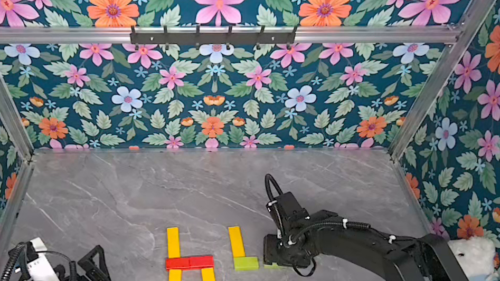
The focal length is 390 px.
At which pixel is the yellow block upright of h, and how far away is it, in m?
(172, 234), 1.023 m
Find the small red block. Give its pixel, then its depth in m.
(197, 261), 0.979 m
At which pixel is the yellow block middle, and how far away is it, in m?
(238, 245), 1.001 m
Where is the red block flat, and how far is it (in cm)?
(171, 263), 97.0 cm
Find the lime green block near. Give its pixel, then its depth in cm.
(241, 264), 97.0 cm
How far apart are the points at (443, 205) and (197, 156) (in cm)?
70.4
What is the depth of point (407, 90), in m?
1.093
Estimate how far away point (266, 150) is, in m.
1.253
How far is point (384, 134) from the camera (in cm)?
122.5
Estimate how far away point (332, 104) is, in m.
1.142
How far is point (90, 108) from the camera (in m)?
1.143
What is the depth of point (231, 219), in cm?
107.0
